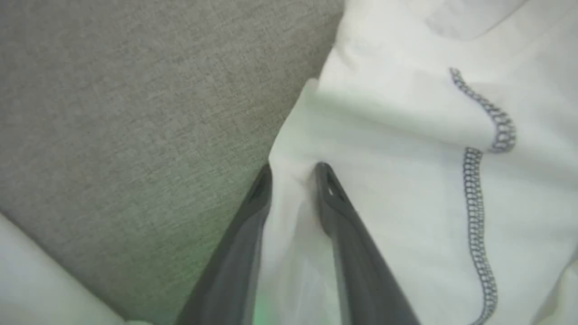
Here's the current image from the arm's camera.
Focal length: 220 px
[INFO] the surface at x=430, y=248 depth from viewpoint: 11.0 cm
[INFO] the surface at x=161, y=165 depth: 10.0 cm
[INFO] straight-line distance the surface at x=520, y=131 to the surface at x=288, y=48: 11.9 cm
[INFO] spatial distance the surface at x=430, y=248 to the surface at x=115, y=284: 15.6 cm
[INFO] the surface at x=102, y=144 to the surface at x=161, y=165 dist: 2.8 cm
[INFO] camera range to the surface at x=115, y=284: 10.3 cm
